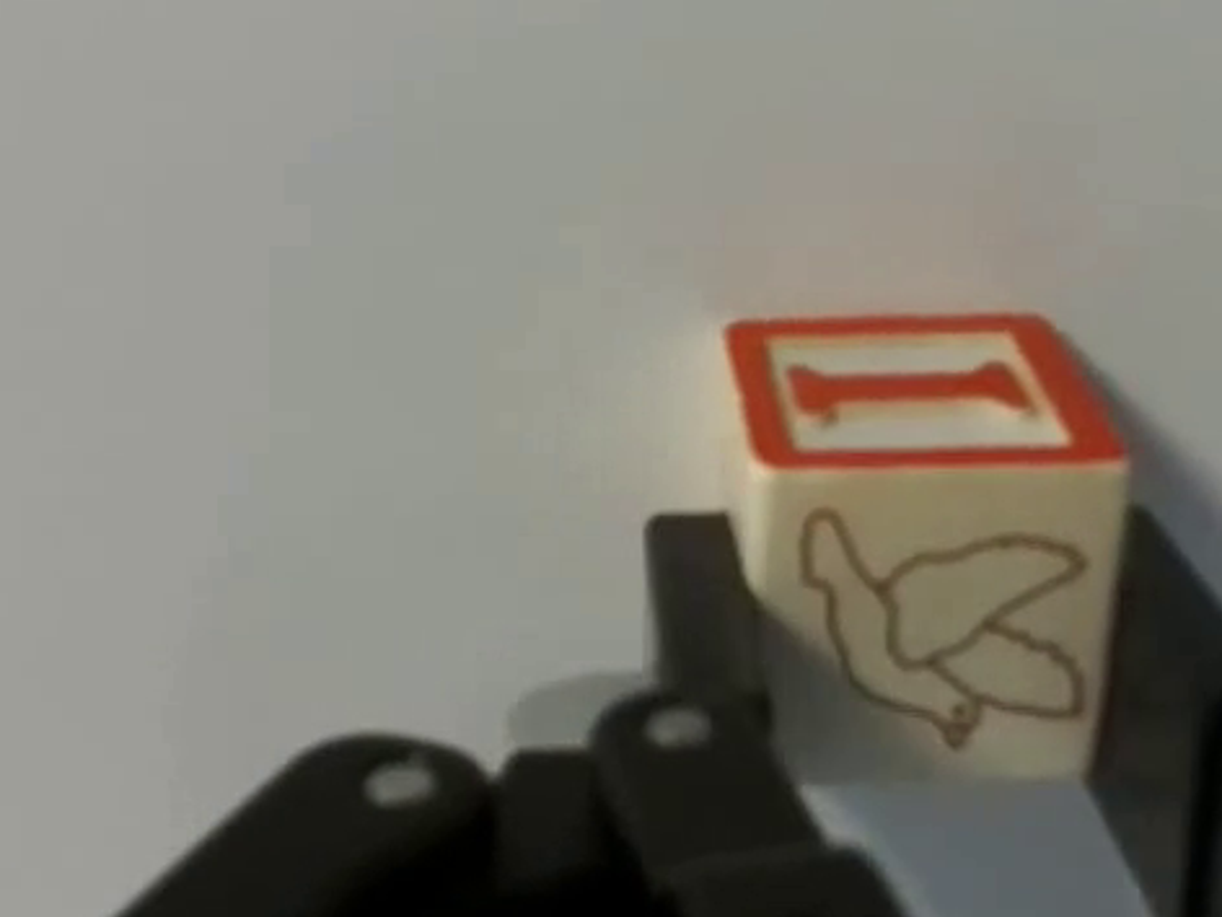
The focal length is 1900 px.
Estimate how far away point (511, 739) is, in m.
0.188
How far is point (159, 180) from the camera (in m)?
0.162
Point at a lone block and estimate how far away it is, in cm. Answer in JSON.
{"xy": [930, 576], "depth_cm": 14.8}
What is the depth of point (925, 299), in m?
0.170
